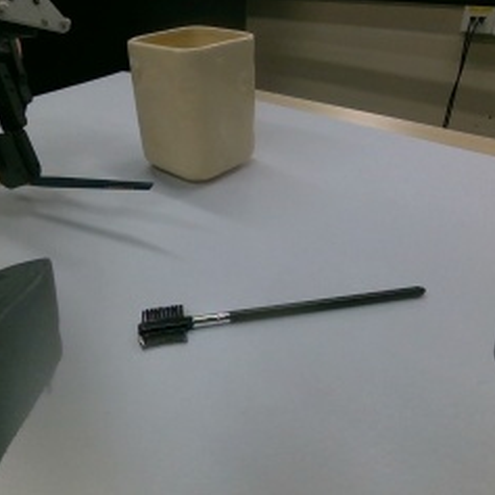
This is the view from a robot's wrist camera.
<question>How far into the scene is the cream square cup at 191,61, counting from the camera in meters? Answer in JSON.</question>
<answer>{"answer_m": 0.327}</answer>
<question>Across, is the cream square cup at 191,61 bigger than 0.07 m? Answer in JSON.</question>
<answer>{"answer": true}</answer>
